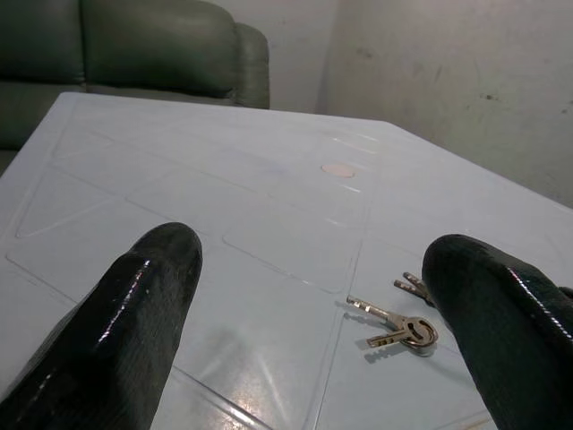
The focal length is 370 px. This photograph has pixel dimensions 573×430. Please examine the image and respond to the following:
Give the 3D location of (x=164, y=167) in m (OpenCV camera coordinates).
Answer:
(-0.147, -0.050, 0.419)

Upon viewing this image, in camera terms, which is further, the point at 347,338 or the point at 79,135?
the point at 79,135

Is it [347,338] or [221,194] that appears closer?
[347,338]

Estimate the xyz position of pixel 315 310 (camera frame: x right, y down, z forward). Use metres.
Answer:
(0.015, 0.064, 0.239)

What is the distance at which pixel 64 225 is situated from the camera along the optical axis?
0.277m

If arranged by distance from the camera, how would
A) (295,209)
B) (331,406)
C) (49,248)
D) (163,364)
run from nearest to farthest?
(163,364)
(331,406)
(49,248)
(295,209)

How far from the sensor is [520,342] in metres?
0.067

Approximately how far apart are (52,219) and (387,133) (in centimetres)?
70.8

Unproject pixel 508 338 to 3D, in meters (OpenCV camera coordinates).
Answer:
(0.041, 0.024, 0.070)

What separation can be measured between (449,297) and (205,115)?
2.206 ft

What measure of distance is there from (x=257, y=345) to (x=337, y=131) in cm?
61.9

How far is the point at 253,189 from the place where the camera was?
0.409 m

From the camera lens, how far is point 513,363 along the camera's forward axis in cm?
6.9

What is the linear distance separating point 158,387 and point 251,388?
0.372 feet

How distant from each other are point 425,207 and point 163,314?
1.399ft

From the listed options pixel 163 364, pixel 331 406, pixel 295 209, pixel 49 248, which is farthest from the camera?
pixel 295 209

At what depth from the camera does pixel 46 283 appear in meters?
0.216

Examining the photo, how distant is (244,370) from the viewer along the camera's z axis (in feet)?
0.611

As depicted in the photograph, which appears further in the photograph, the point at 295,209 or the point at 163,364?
the point at 295,209

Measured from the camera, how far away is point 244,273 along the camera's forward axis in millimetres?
261

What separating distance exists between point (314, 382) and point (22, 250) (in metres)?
0.207

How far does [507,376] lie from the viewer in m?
0.071

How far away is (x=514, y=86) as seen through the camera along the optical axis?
970 millimetres
